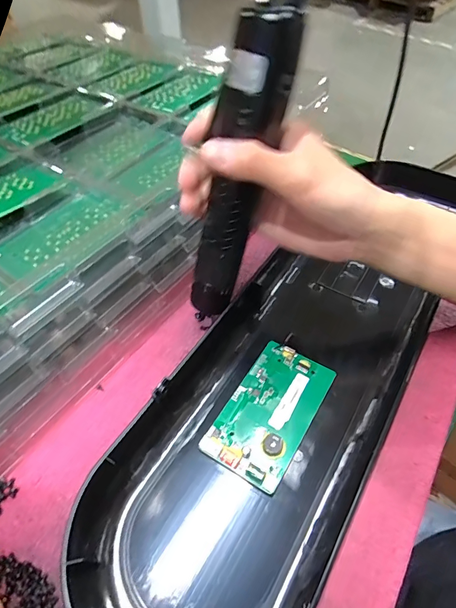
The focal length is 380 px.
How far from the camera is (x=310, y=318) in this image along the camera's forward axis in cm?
40.1

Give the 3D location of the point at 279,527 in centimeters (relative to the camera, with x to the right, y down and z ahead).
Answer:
(3.3, 14.3, 23.5)

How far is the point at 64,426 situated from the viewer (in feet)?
0.931

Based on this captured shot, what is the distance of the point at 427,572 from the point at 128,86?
0.611 meters

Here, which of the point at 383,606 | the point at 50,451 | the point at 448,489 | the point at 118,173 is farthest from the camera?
the point at 448,489

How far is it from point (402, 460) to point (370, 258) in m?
0.144

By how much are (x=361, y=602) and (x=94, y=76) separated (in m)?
0.551

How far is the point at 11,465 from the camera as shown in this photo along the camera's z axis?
0.877 ft

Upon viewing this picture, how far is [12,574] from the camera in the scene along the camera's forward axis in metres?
0.222

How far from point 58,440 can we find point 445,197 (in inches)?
17.75

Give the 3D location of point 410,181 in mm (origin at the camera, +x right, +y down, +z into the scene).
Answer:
(205, -136, 431)

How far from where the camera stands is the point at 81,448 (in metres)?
0.274

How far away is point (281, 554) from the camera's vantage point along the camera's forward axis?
22.7 cm

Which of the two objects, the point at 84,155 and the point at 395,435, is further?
the point at 84,155

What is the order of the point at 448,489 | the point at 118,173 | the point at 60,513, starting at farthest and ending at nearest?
the point at 448,489 → the point at 118,173 → the point at 60,513

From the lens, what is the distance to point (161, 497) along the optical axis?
0.249m

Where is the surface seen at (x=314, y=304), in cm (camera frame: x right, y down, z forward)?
(9.1, 0.1, 39.6)

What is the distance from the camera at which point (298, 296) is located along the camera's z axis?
0.398 m

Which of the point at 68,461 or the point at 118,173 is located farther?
the point at 118,173

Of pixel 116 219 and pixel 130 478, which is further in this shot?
pixel 116 219

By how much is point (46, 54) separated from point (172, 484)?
53.9 cm

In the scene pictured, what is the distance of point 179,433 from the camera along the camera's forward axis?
0.903 feet

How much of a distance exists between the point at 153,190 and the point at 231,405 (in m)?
0.189
